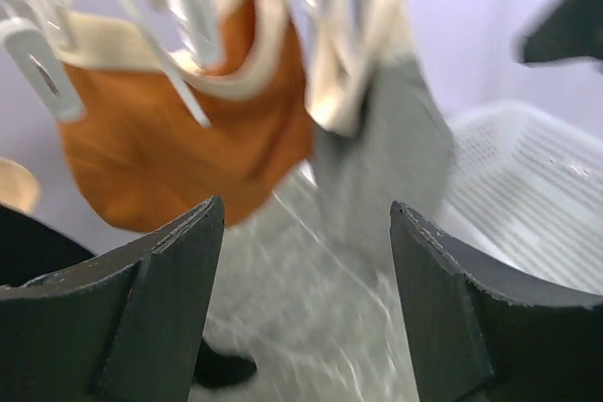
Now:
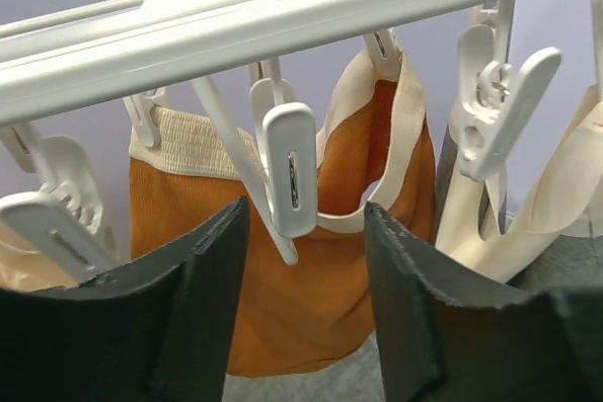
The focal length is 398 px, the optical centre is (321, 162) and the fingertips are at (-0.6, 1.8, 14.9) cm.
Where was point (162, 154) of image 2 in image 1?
[79, 53]
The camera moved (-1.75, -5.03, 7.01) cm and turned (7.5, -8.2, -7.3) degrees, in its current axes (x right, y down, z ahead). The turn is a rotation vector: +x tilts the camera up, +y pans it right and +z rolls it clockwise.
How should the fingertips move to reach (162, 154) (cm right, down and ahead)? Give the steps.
In image 1: (79, 53)
Lens distortion: small
Without the rotation = (79, 53) rotated by (-7.5, 8.2, 7.3) degrees = (168, 89)
Shift in y = 89 - 154 = -65 px
Pixels from centre = 89 - 162 = -73 px
Depth = (focal length * move down - pixels from centre * move ahead) / shift = (398 * (-5.03) - (-73) * 7.01) / (-65) = (-2001.94 - (-511.73)) / (-65) = -1490.21 / (-65) = 22.9 cm
Right of the camera = (x - centre x) * depth / focal length = (162 - 321) * 22.9 / 398 = -9.1 cm
Down from the camera = (y - centre y) * depth / focal length = (154 - 162) * 22.9 / 398 = -0.5 cm
From the fingertips = (right, down, depth) - fingertips = (-9.1, -0.5, 22.9) - (-0.6, 1.8, 14.9) = (-8.5, -2.3, 8.0) cm
Would closing now pinch that exact spot? no
